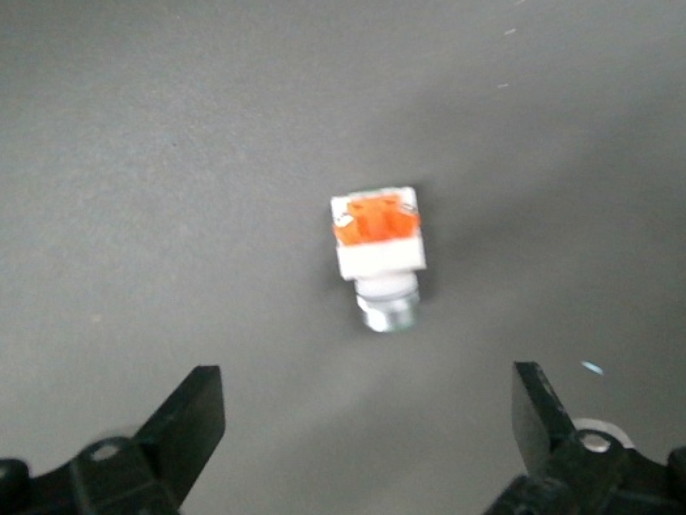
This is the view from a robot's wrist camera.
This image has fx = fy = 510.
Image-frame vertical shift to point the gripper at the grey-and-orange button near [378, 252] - Up
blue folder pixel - No blue folder visible
